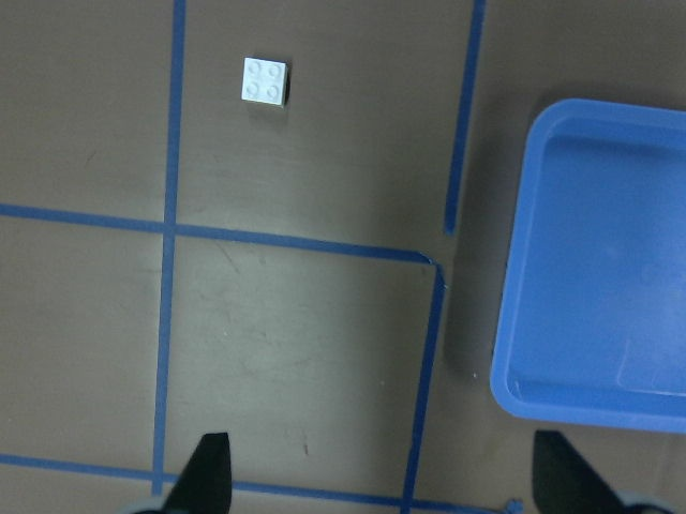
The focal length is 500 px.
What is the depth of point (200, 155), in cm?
42.2
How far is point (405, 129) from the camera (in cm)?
41.8
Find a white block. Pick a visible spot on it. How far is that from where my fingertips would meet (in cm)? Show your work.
Where the fingertips would meet: at (384, 436), depth ~ 16.0 cm
White block: at (265, 77), depth ~ 40.0 cm
Forward = object depth - fingertip depth = 40.0 - 16.0 = 24.0 cm
Right of the fingertips ~ -7.8 cm
Down from the fingertips ~ -20.3 cm
Distance = sqrt(forward**2 + right**2 + down**2) = sqrt(24.0**2 + (-7.8)**2 + (-20.3)**2) = 32.4 cm
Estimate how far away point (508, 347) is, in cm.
41.9
